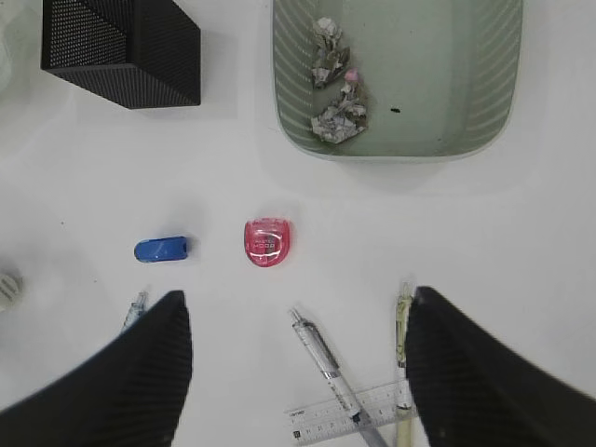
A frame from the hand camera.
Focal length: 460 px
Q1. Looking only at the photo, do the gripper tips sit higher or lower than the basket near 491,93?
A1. Lower

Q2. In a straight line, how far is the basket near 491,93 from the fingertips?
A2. Around 266 mm

